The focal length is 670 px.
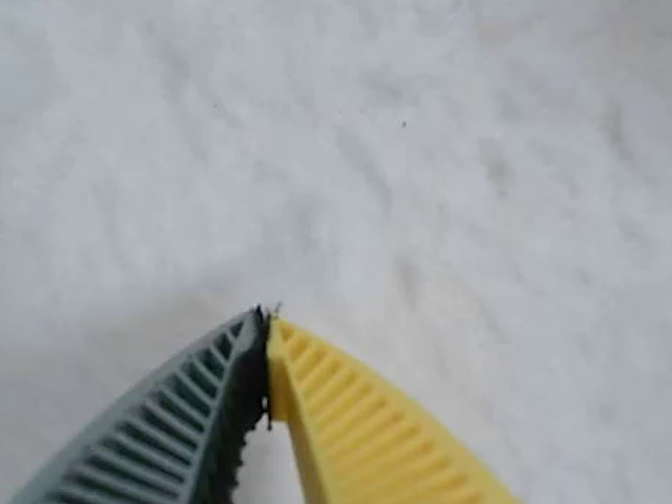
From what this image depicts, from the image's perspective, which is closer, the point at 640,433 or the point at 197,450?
the point at 197,450

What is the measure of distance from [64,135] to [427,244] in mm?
93

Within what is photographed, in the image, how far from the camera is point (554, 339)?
155 millimetres

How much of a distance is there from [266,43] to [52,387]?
0.320ft

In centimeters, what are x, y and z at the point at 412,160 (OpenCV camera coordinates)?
(1.9, -2.2, 16.2)

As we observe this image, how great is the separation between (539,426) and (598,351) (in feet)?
0.071

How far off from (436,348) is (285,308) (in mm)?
36

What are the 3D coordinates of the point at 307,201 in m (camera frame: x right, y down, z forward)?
(-0.007, -0.012, 0.159)

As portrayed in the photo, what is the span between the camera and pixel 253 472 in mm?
150

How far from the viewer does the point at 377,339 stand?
0.510 ft

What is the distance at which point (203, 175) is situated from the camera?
161mm

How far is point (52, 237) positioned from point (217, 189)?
4.2cm

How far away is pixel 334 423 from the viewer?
0.346 ft

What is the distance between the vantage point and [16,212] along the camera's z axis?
6.35 inches

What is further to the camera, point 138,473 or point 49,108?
point 49,108

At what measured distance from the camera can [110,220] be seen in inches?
6.31

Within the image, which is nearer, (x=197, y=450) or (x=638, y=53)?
(x=197, y=450)

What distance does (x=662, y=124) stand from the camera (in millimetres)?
160

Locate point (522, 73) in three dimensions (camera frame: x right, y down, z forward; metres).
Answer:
(0.046, -0.044, 0.165)

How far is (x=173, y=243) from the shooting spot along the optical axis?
0.159m

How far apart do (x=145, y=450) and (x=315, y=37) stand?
11.1 cm
